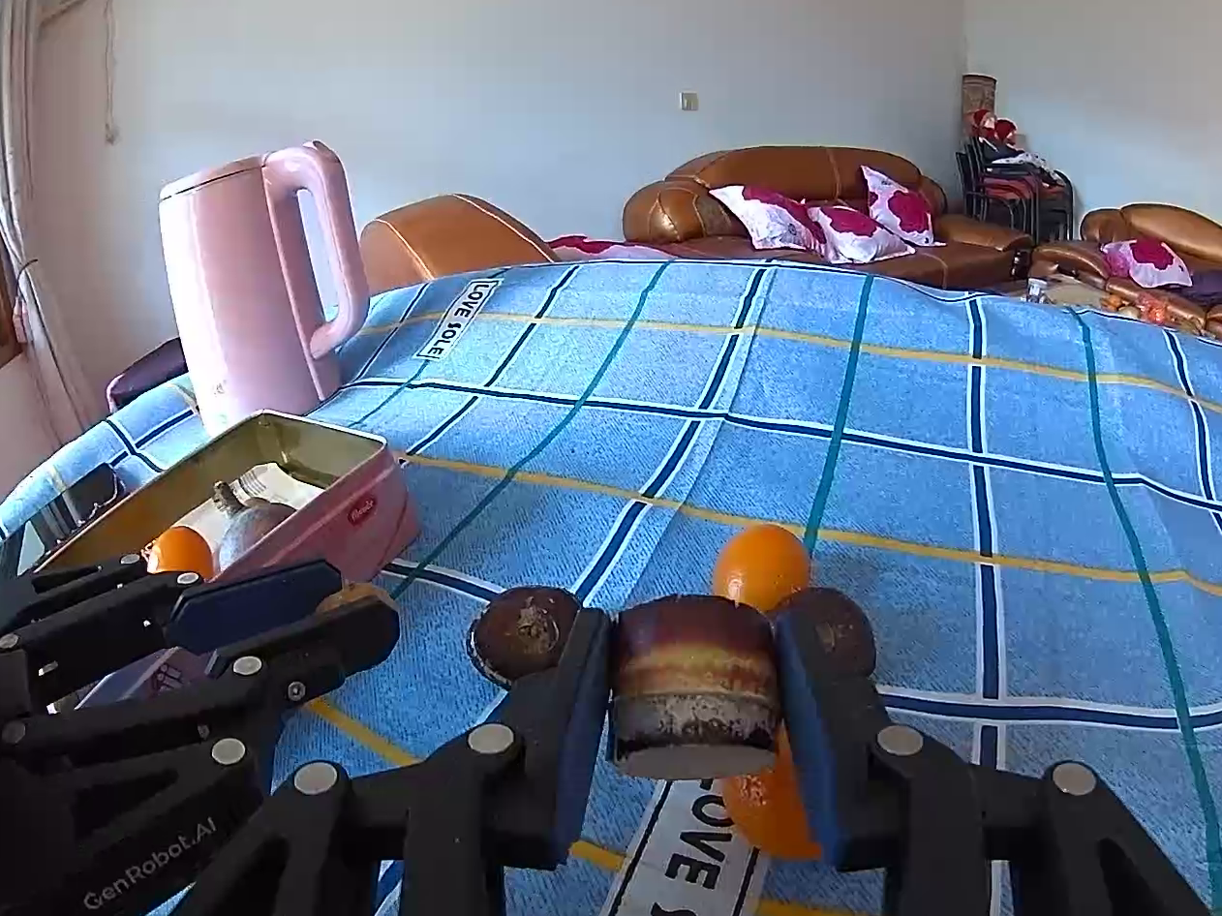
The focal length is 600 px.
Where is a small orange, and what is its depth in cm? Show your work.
Location: (765, 563)
Edge pixels: (722, 551), (809, 582)
Size in pixels = √((809 - 722)² + (582 - 551)²) = 92 px
Physical size ≈ 3.3 cm
Depth = focal length · physical size / size in pixels = 600 · 3.3 / 92 = 21.5 cm
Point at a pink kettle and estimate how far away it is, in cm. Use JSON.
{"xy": [259, 339], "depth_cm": 36.0}
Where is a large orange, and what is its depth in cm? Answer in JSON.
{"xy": [184, 549], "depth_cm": 21.2}
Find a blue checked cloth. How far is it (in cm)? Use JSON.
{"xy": [1055, 519], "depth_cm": 24.2}
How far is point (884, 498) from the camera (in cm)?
26.7
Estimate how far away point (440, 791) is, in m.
0.064
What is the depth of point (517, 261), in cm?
113.4
